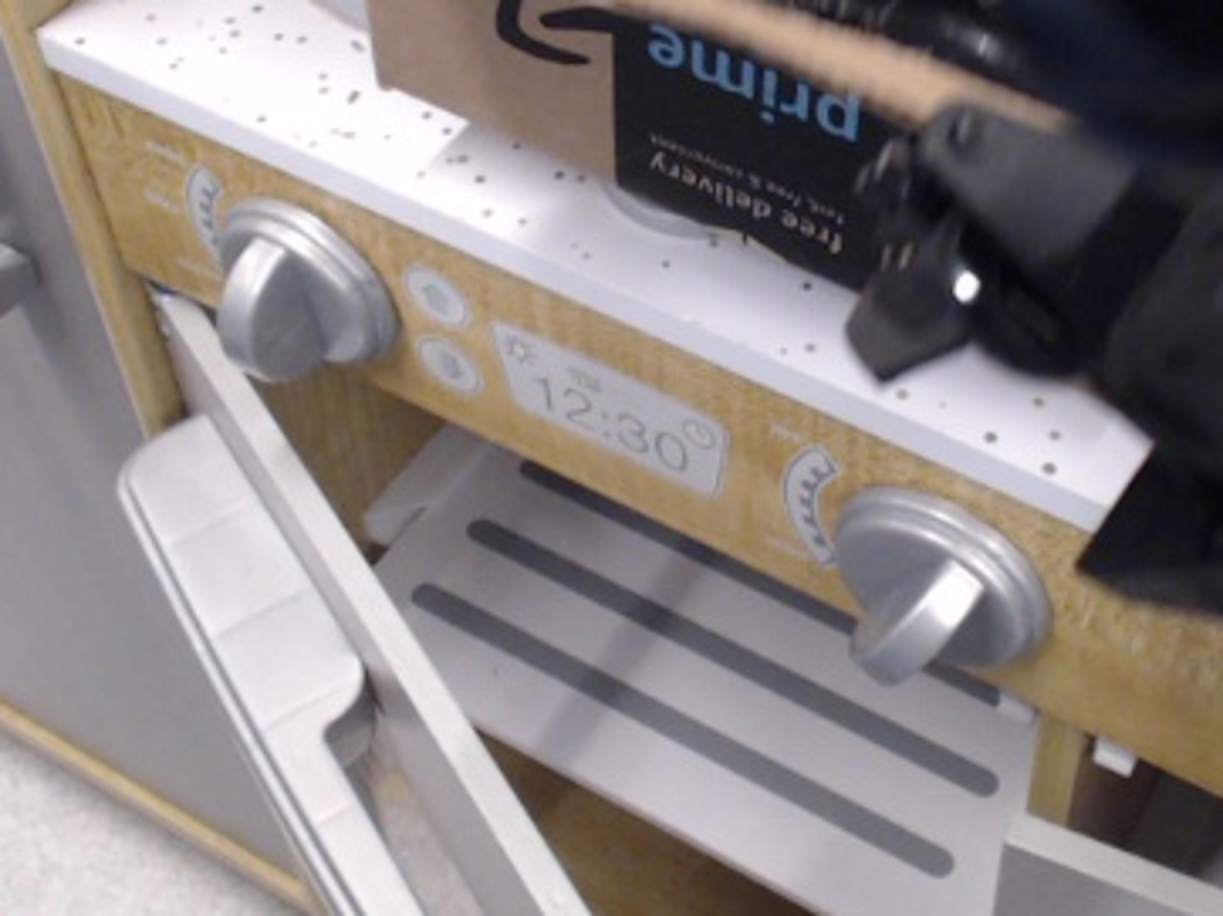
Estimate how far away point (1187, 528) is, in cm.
31.6
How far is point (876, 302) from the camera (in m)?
0.297
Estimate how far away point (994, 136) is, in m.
0.275
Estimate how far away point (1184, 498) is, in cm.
32.6
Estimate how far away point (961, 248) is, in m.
0.285
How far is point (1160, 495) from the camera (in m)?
0.336
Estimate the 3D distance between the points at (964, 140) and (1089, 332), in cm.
3.1
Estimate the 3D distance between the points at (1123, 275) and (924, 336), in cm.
3.3
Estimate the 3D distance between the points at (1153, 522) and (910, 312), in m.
0.066
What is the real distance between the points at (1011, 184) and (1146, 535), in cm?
8.1
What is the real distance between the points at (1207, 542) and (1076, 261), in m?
0.057
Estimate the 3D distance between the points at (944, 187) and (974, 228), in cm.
1.3
